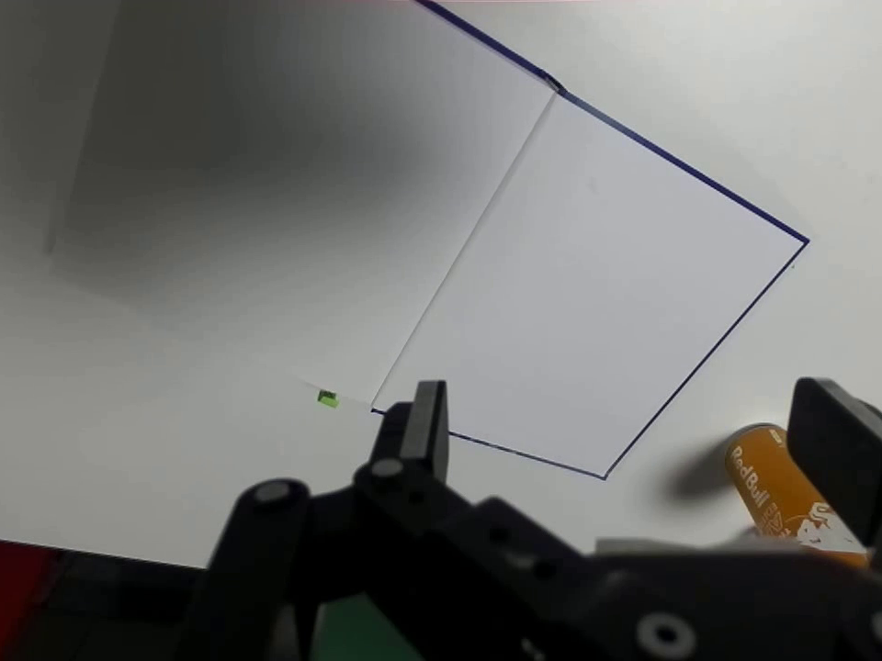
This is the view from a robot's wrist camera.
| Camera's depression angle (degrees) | 60 deg |
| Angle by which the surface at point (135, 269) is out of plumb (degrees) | 88 deg |
